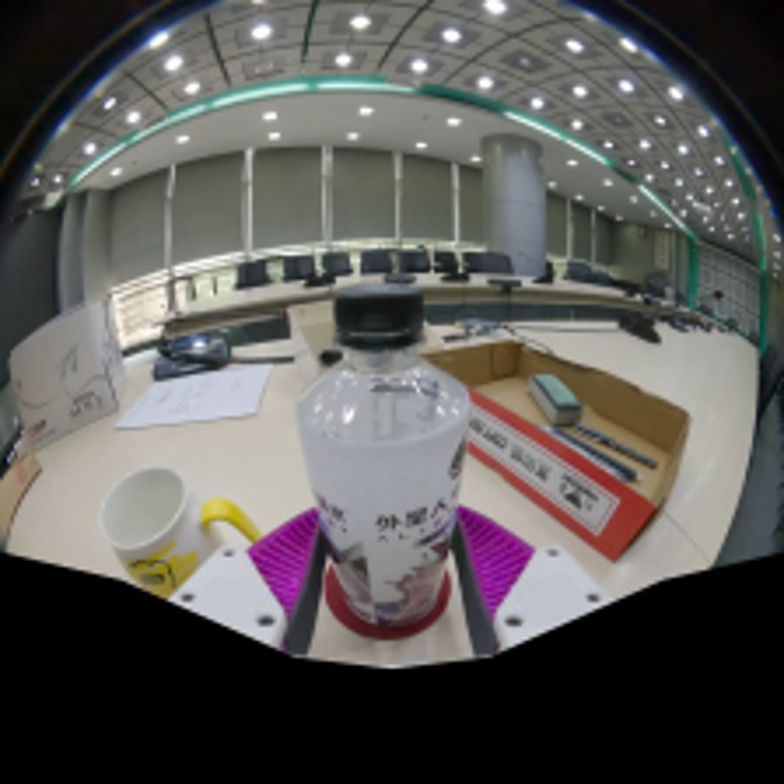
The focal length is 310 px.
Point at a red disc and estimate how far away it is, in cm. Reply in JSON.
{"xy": [334, 593], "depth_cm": 17.6}
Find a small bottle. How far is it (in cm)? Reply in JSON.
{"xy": [383, 432], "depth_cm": 9.1}
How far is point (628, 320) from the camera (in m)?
0.91
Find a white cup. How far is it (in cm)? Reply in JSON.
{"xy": [152, 519], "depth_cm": 14.7}
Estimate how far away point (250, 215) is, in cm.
392.8
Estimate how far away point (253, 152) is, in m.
3.42
